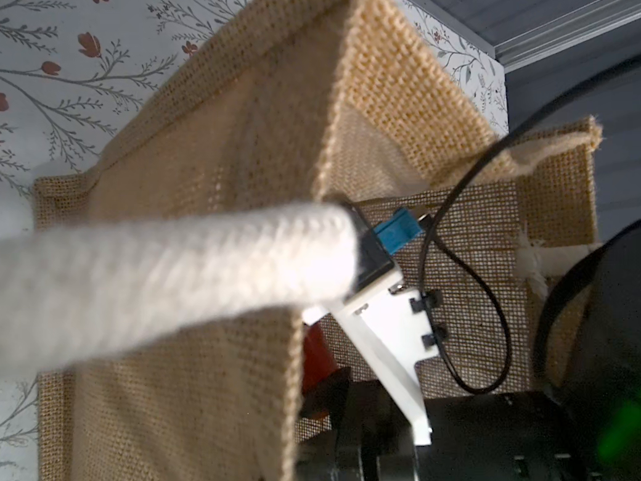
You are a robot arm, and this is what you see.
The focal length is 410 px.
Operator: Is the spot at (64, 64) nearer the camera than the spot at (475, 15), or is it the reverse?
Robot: The spot at (64, 64)
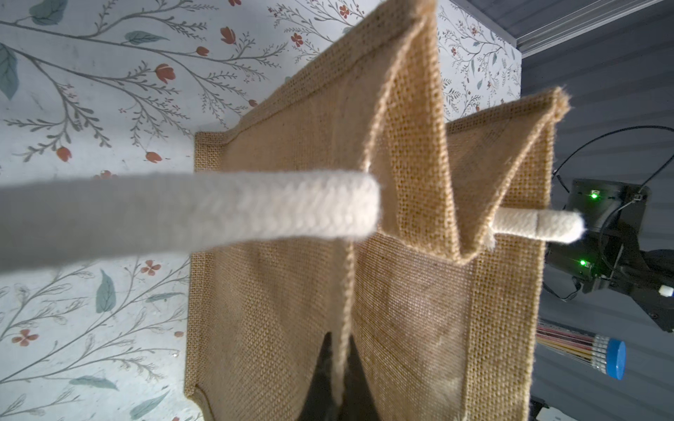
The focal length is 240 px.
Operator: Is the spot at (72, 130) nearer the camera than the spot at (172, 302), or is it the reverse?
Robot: The spot at (72, 130)
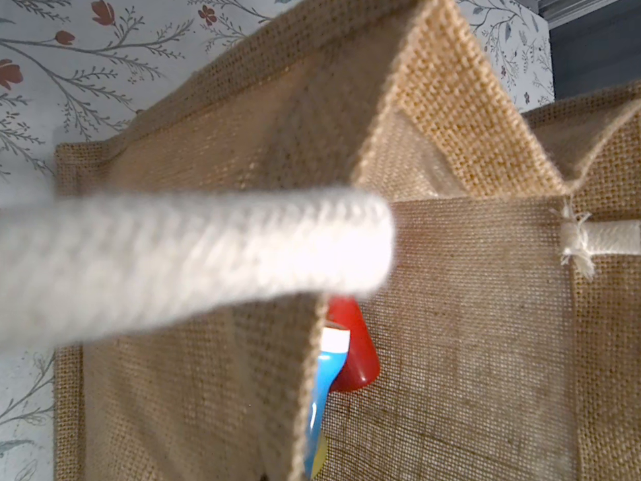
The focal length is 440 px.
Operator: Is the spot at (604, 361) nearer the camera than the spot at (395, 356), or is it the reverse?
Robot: The spot at (604, 361)
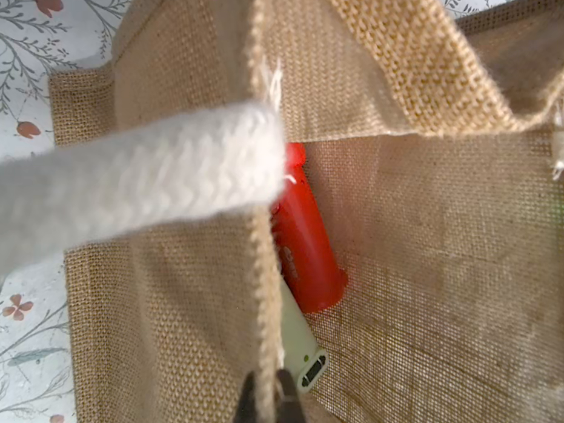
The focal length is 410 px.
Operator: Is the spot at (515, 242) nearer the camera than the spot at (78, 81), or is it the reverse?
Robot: The spot at (515, 242)
